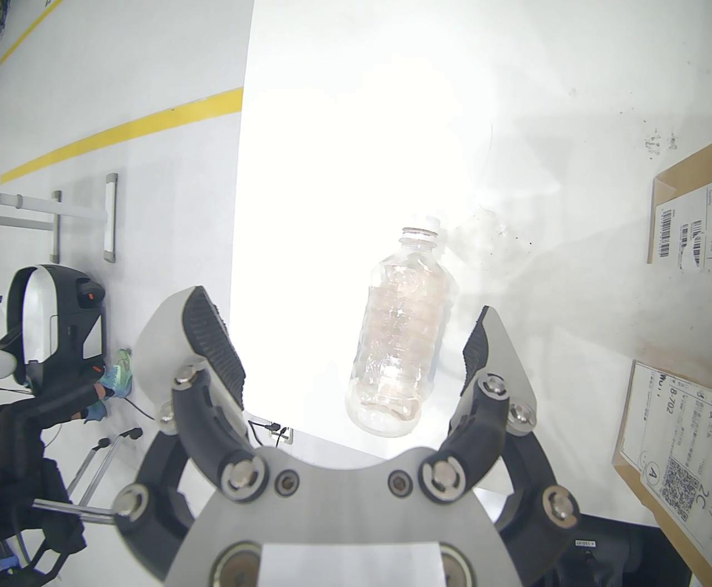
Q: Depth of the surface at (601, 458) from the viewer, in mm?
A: It's 206 mm away.
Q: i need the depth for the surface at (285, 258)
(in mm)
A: Estimated at 307 mm.
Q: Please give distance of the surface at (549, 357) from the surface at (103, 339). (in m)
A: Best guess: 1.950 m.
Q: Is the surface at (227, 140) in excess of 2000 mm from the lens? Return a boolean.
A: false
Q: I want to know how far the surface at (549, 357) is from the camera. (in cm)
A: 21.8 cm from the camera.
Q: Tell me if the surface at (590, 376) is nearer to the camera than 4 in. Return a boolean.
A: false
